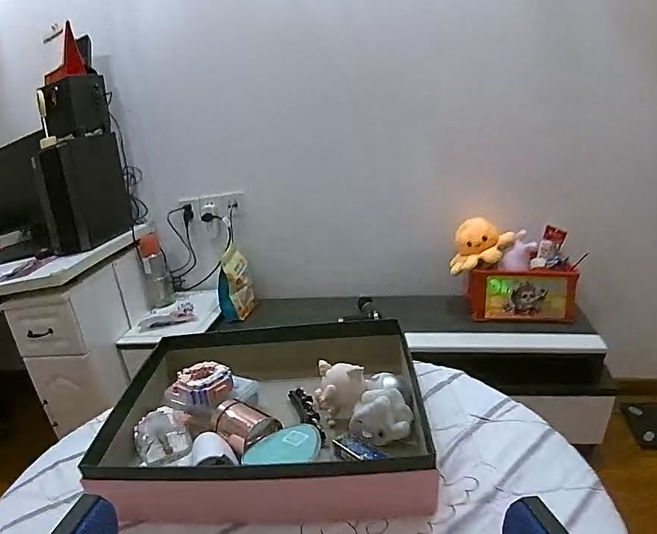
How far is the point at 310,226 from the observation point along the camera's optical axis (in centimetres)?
153.8

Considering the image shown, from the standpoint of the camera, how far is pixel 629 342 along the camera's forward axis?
1444 millimetres

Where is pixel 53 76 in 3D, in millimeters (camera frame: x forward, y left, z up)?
(1227, 859, 674)

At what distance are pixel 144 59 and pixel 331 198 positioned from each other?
32.88 inches

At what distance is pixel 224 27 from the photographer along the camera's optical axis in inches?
53.92

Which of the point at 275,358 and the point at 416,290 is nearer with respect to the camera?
the point at 275,358

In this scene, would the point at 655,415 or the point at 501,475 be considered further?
the point at 655,415

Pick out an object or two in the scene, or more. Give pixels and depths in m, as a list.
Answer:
- shallow pink box (272, 497): 0.295 m
- cup (242, 420): 0.363 m
- desk (17, 284): 1.145 m
- teal case (283, 445): 0.340 m
- pig (341, 385): 0.390 m

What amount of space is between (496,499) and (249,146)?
1372 mm

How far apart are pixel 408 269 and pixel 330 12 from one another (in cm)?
88.5

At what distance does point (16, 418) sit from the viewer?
1706mm

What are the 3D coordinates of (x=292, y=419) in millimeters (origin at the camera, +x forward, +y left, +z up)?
(429, 35, -147)

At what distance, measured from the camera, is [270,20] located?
4.414ft

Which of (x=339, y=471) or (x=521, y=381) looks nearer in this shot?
(x=339, y=471)

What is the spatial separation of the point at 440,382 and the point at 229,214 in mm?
1218

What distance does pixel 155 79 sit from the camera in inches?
57.13

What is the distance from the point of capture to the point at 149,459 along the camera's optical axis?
1.136ft

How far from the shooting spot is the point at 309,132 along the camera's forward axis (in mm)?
1445
